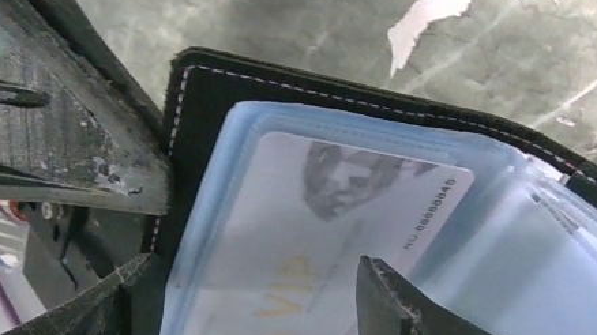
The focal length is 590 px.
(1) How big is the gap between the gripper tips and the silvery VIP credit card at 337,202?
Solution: 2.6 centimeters.
